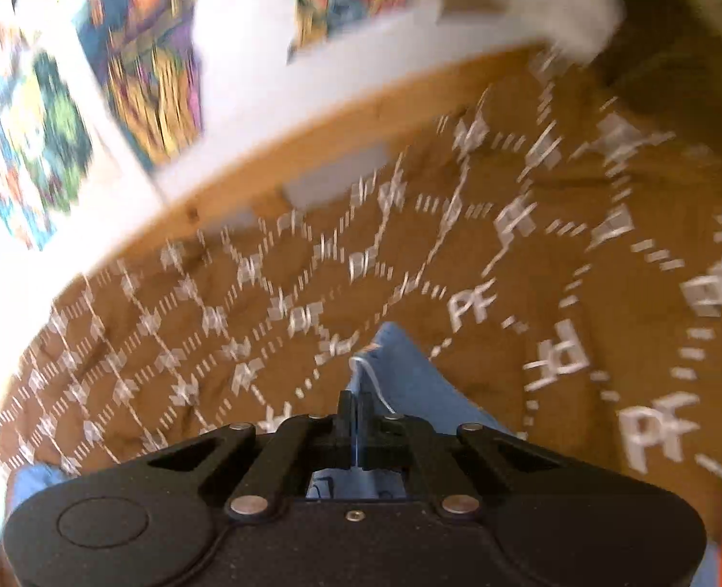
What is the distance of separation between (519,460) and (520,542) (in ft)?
0.110

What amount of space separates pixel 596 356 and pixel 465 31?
1.316 ft

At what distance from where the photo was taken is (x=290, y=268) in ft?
1.273

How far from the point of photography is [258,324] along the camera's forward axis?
14.16 inches

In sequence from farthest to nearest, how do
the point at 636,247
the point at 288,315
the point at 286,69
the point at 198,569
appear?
the point at 286,69, the point at 288,315, the point at 636,247, the point at 198,569

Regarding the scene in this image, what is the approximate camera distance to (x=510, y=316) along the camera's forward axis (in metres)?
0.182

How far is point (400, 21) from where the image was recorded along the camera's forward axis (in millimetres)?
340

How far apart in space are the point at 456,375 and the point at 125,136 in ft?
1.914

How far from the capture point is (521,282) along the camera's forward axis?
0.610ft

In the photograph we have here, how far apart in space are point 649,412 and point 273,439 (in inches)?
5.29

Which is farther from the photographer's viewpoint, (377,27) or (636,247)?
(377,27)

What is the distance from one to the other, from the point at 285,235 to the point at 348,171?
0.345 ft

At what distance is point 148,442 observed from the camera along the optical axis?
31.5cm

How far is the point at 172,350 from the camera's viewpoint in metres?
0.388

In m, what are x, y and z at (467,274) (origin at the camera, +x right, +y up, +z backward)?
(0.068, 0.013, -0.223)

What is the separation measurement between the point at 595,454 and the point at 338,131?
14.92 inches

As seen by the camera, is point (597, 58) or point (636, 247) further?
point (597, 58)

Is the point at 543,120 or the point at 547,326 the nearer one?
the point at 547,326

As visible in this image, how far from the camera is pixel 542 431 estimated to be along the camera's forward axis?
14.0 cm

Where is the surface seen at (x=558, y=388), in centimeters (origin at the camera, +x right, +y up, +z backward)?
(8.9, -4.1, -13.9)

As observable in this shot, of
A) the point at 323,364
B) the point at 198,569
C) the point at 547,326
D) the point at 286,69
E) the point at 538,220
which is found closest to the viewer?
the point at 198,569

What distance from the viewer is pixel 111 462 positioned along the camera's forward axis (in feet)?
1.025

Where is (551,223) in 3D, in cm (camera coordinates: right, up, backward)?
(10.9, 4.2, -18.3)
